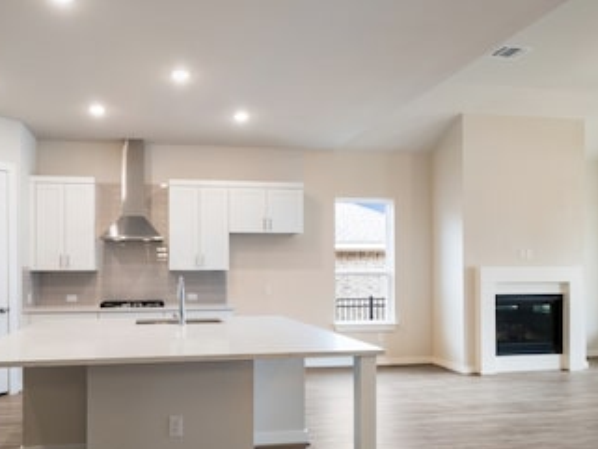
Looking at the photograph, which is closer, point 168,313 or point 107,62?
point 107,62

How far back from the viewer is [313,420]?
4.01 meters

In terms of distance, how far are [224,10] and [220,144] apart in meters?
3.15

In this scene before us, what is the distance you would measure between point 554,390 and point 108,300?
496 centimetres

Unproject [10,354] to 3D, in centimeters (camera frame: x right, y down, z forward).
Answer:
(-132, 59, 194)

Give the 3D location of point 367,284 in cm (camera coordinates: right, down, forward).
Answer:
(88, 87, 688)

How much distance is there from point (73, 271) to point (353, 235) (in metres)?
3.78

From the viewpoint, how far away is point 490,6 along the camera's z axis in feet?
10.6

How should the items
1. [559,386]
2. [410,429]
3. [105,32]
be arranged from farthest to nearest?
1. [559,386]
2. [410,429]
3. [105,32]

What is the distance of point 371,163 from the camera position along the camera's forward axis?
6.87m

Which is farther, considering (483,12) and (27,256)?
(27,256)

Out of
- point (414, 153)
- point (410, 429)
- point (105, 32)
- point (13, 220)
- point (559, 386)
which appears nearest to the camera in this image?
point (105, 32)

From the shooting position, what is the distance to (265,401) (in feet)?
11.1

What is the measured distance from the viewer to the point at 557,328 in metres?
6.68

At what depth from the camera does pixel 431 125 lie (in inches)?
259

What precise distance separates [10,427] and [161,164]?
3.49 meters

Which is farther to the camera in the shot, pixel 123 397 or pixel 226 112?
pixel 226 112

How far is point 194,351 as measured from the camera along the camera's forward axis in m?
2.25

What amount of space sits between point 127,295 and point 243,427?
11.2 feet

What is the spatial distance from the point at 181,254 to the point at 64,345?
10.9 ft

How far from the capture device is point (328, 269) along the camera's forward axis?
21.2ft

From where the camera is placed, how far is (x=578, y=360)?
6583 mm

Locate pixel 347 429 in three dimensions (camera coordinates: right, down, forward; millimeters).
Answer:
(355, 1644, 3797)
